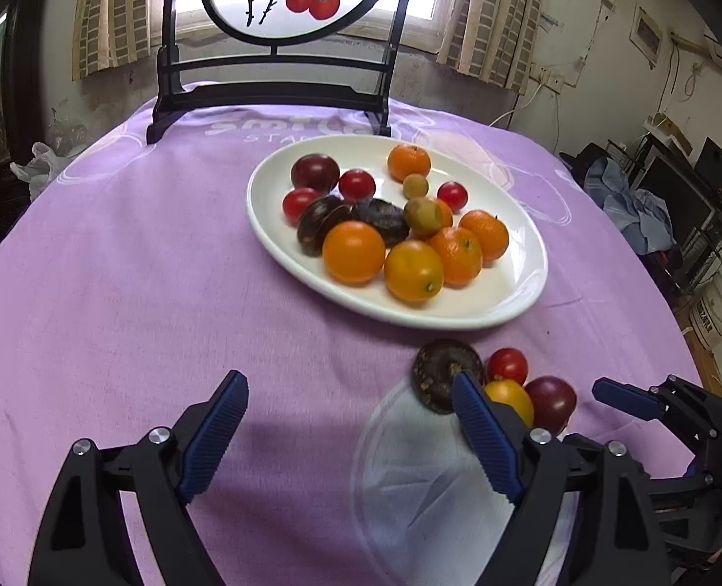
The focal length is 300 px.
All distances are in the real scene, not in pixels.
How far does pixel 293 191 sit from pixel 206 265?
82mm

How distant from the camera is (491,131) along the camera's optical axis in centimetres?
50.5

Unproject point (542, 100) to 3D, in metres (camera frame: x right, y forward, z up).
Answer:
(0.751, 0.872, 0.787)

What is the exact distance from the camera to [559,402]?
136 mm

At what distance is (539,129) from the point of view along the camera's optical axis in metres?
0.971

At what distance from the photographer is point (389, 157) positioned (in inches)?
11.36

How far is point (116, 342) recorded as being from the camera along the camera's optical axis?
0.453 feet

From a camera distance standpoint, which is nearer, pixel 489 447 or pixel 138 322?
pixel 489 447

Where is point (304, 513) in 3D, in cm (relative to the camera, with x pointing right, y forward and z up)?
(-2.5, 11.0, -10.2)

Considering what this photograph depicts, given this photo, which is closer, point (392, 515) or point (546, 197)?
point (392, 515)

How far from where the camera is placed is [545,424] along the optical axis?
0.135 metres

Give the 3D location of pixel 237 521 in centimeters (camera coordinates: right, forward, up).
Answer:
(-5.6, 10.0, -10.5)

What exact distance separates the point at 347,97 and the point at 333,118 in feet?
0.133

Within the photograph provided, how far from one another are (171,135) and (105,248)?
0.250m

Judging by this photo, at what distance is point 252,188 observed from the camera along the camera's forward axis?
201mm

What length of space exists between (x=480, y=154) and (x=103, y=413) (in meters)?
0.522

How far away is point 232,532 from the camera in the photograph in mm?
95

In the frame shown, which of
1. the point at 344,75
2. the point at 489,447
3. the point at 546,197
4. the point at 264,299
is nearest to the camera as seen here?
the point at 489,447

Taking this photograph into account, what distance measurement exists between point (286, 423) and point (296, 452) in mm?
16

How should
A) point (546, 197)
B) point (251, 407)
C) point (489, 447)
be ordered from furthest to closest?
1. point (546, 197)
2. point (251, 407)
3. point (489, 447)

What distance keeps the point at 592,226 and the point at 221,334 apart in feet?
1.646

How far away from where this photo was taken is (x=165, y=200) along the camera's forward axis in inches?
8.84
